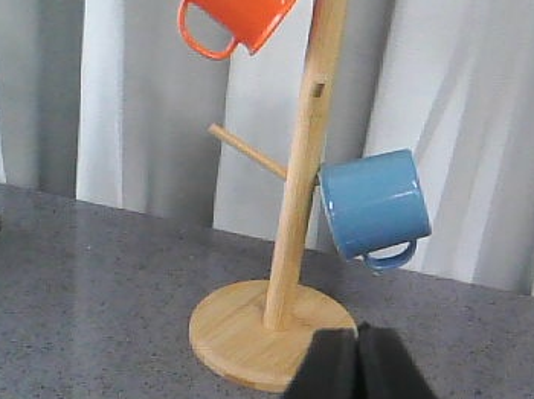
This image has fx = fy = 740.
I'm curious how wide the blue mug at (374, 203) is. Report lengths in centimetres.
approximately 6.6 cm
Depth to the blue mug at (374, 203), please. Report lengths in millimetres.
approximately 509 mm
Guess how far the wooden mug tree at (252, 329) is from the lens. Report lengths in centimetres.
approximately 56.4 cm
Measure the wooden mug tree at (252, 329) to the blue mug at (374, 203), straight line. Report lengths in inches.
approximately 5.6 in
